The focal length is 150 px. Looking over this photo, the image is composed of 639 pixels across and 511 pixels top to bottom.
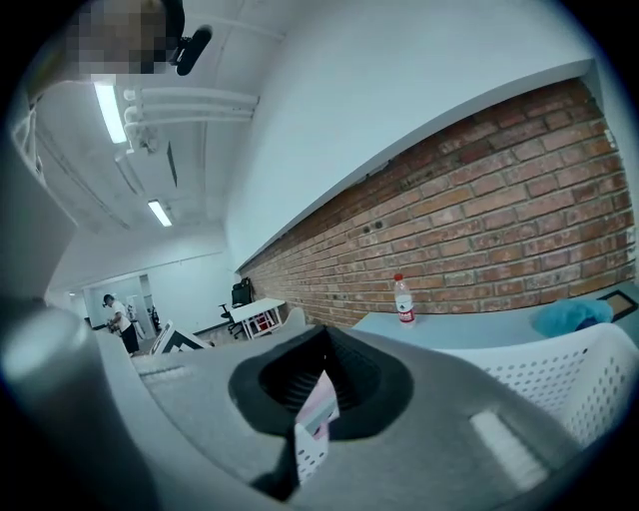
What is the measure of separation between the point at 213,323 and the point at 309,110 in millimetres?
4996

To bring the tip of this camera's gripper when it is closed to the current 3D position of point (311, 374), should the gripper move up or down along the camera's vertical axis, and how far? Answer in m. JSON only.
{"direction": "down", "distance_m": 0.028}

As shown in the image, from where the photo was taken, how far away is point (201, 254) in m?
3.587

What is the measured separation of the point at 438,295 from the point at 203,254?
4927 mm

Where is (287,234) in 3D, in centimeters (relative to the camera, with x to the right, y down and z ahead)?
(-32.4, -15.3, 135.0)

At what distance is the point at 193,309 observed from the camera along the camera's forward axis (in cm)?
327.0

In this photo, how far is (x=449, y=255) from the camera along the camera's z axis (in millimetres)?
468

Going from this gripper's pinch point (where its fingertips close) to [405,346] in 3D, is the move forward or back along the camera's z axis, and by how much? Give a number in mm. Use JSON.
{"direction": "back", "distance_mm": 37}

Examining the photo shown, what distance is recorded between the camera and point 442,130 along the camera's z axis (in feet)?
1.217

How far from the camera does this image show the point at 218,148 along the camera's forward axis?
5.923 ft

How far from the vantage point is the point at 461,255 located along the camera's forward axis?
0.435 metres

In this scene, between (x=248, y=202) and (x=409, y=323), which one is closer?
(x=409, y=323)

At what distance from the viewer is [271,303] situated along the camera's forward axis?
179.6 cm

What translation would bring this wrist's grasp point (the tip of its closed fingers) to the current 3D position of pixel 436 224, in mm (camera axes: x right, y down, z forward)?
(435, -154, 380)

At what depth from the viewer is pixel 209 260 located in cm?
367.5

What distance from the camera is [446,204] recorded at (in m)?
0.443

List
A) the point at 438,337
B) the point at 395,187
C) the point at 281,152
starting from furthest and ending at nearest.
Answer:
the point at 281,152, the point at 395,187, the point at 438,337

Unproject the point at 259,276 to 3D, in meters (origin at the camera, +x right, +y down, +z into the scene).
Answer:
(-1.045, 0.430, 2.361)

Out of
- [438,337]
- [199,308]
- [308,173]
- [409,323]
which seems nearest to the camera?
[438,337]

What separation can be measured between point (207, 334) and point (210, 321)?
1.237 ft

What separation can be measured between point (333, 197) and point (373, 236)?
33.1cm

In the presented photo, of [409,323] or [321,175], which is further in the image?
[321,175]

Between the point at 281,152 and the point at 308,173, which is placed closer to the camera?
the point at 308,173

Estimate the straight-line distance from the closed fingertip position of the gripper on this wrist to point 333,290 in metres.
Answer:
0.939

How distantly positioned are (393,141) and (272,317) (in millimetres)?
1880

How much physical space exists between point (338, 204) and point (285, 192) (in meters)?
0.411

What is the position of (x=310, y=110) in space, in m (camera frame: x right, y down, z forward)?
(-0.069, -0.771, 0.652)
